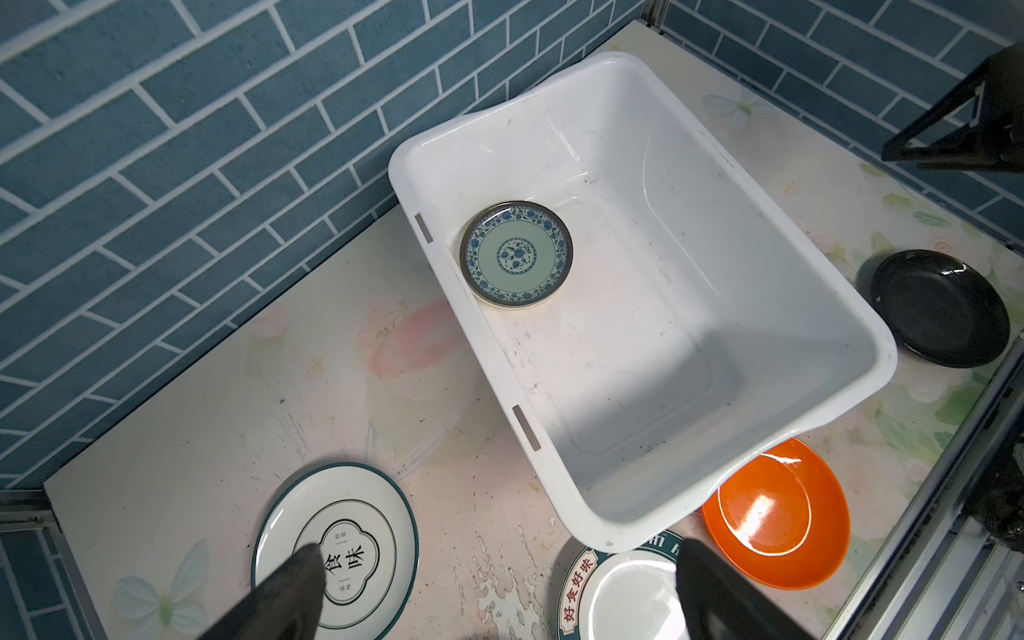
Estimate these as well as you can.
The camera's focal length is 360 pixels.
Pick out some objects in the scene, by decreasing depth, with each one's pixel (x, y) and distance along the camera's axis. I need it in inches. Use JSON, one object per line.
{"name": "blue floral plate", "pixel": [513, 254], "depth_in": 19.1}
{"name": "white plastic bin", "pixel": [693, 330], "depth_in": 18.0}
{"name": "white plate", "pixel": [363, 526], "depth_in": 15.9}
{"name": "orange bowl", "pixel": [783, 519], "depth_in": 15.4}
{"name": "white plate", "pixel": [632, 594], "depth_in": 14.7}

